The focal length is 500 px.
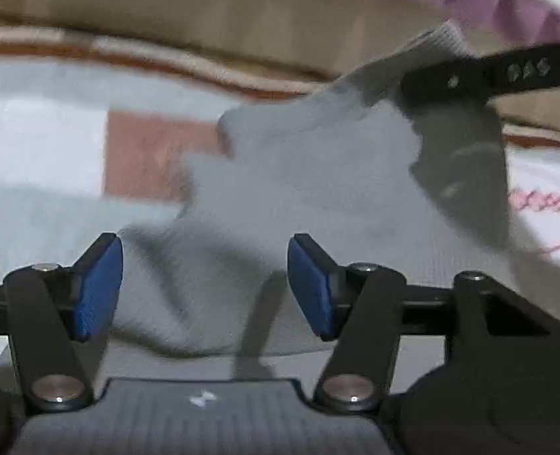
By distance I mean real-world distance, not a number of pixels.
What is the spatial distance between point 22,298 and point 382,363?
0.066 m

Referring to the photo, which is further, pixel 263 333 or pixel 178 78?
pixel 178 78

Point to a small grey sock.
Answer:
(301,197)

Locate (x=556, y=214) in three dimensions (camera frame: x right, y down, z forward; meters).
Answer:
(0.243, 0.001, 0.384)

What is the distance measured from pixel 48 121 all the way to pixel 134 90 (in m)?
0.063

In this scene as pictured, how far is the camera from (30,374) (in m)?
0.064

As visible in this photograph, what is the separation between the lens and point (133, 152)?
258 mm

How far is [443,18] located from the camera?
0.355m

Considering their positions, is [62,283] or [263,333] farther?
[263,333]

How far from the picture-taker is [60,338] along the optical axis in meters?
0.075

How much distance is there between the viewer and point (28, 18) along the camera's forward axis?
29.1cm

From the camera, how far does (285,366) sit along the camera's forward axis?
0.203 m

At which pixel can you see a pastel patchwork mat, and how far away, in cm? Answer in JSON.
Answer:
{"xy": [9, 144], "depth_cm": 22.7}

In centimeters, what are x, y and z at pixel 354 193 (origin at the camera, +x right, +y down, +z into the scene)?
(3.8, -1.6, 24.8)

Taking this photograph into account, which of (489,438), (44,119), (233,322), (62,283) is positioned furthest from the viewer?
(44,119)

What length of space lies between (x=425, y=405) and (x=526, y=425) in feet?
0.049

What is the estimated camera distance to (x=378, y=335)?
83 millimetres

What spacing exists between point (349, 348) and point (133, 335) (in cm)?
12.9

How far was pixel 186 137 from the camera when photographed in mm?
281
